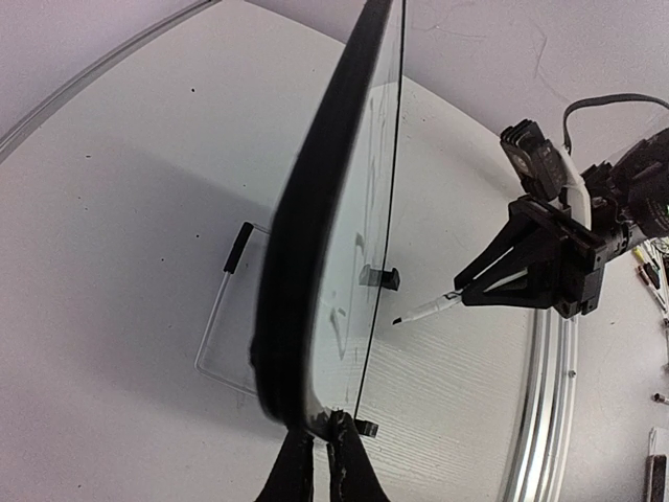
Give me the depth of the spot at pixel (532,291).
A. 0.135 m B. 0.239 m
B
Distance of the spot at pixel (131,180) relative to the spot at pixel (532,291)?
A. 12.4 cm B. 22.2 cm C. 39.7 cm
C
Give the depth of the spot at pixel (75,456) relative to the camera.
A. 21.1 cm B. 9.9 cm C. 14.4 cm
A
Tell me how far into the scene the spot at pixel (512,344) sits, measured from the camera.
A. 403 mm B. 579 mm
A
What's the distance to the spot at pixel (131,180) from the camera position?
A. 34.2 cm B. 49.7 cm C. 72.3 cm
A
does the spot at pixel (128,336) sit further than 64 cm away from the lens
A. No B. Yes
A
